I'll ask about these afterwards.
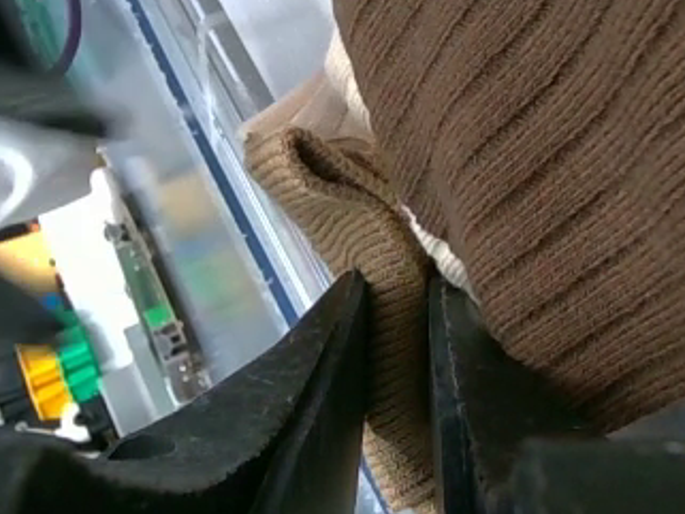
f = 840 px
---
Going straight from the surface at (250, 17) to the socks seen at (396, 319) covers 104 millimeters.
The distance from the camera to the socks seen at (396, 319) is 139 millimeters.
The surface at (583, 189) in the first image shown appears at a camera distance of 87 millimeters.
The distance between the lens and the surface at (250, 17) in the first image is 209 millimeters.
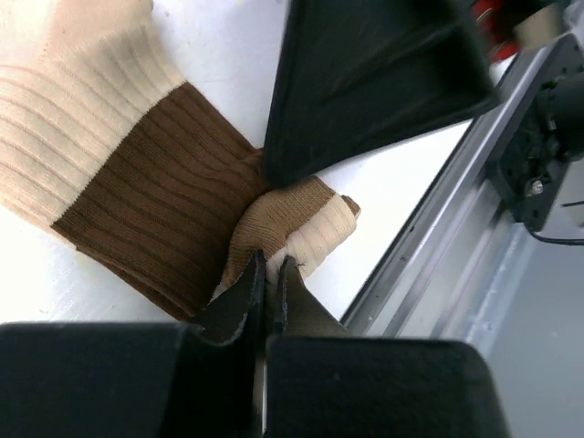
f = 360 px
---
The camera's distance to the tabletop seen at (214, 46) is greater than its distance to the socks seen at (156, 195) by 27 millimeters.
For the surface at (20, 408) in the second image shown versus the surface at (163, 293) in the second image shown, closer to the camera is the surface at (20, 408) in the second image shown.
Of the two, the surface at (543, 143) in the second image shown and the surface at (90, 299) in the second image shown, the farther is the surface at (543, 143) in the second image shown.
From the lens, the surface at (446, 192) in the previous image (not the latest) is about 110 millimeters away.
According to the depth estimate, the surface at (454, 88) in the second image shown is 102 millimeters from the camera.
